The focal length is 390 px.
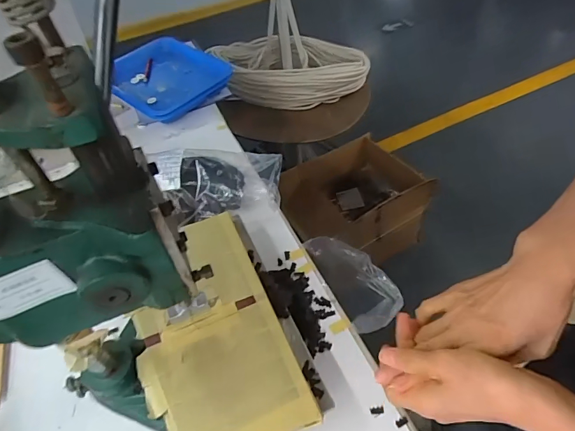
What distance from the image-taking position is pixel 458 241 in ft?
6.934

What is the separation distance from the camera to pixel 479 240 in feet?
7.001

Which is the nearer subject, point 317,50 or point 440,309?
point 440,309

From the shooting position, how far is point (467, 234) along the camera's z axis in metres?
2.118

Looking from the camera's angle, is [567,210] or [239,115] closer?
[567,210]

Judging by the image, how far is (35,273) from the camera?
0.940 ft

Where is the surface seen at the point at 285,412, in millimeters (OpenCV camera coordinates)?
(-2, 207, 411)

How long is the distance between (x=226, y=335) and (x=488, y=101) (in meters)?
2.114

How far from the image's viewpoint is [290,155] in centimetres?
202.0

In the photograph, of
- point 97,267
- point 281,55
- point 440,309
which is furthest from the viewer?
point 281,55

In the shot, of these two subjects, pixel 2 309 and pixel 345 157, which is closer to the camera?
pixel 2 309

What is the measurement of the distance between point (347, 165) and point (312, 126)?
0.230 m

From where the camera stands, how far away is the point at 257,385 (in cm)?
42.9

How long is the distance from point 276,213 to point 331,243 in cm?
10.2

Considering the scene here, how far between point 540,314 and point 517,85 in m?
2.273

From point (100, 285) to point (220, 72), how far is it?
75.3cm

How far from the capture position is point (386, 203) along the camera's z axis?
4.041 feet

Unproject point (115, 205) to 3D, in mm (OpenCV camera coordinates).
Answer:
(-124, -7, 281)

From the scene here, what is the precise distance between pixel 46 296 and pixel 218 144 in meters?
0.610

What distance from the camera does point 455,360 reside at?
30.8 centimetres

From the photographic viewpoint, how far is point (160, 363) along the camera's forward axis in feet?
1.500

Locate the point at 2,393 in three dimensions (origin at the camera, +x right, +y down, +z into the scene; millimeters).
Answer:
(-375, 234, 515)

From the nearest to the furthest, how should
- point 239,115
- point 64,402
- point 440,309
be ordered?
point 440,309, point 64,402, point 239,115
